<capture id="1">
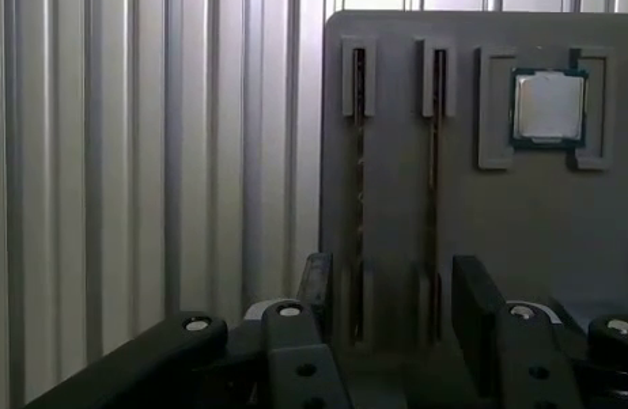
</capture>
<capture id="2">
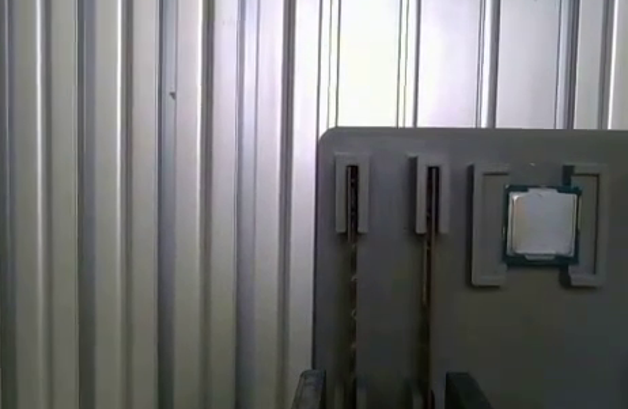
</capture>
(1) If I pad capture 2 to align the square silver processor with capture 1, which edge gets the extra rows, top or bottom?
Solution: Bottom
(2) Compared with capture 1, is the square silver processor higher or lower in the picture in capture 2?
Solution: Lower
